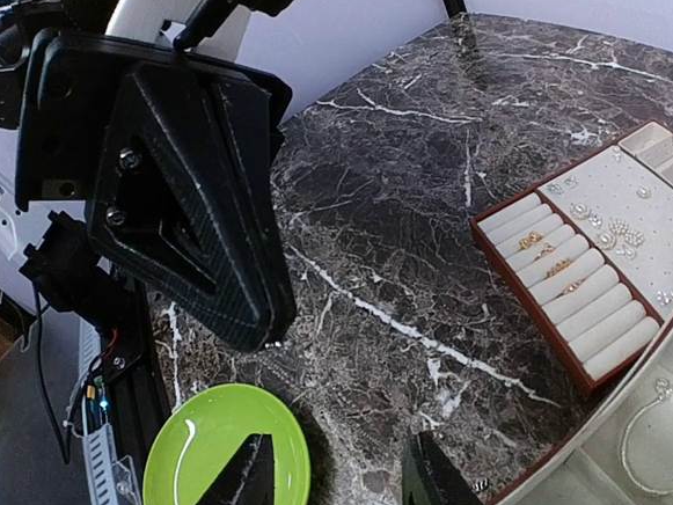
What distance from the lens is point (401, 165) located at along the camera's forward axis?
40.3 centimetres

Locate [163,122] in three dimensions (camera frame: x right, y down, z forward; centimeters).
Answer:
(-4.3, -3.3, 8.9)

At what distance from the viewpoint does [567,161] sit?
31.0 cm

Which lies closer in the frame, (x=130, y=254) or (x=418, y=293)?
(x=130, y=254)

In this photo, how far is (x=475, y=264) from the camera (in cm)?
28.9

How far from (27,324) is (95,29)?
643 mm

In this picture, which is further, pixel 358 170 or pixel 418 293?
pixel 358 170

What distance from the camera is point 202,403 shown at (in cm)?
29.0

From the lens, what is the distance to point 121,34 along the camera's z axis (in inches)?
4.09

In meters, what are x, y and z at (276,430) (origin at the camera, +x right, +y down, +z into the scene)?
(-0.042, 0.124, 0.257)

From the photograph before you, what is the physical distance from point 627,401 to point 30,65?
0.304 metres

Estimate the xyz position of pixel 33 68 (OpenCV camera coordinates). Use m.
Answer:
(-0.089, -0.053, 0.084)

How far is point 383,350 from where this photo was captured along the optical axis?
0.907 feet

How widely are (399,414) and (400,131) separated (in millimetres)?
320

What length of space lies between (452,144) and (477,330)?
0.215m

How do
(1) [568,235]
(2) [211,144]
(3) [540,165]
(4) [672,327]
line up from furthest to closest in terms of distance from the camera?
(3) [540,165], (1) [568,235], (4) [672,327], (2) [211,144]

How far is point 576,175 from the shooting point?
10.60 inches

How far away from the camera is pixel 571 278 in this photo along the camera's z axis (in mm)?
222

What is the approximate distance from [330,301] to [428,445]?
245 mm

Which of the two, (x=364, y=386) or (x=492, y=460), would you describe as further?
(x=364, y=386)

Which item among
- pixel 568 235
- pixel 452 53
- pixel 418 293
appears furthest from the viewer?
pixel 452 53

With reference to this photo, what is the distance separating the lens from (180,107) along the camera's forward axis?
94mm

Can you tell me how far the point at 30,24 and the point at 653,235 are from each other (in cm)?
39.1
